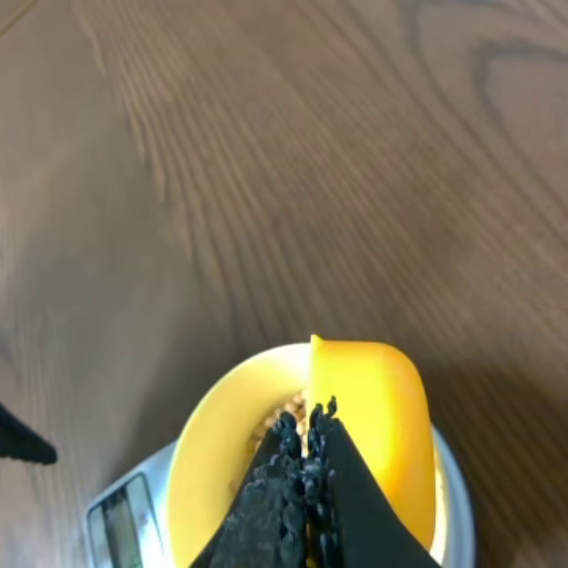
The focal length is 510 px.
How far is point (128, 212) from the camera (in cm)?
44.8
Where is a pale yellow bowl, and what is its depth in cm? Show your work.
Position in the image: (269, 377)
Edges: (167, 528), (283, 346)
Span in the image = √((283 - 167)² + (528 - 346)²) = 216 px
Actual span ≈ 9.2 cm
Distance from the camera = focal length × actual span / span in the image = 510 × 9.2 / 216 = 21.7 cm
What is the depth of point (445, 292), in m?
0.29
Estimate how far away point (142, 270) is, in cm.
41.0
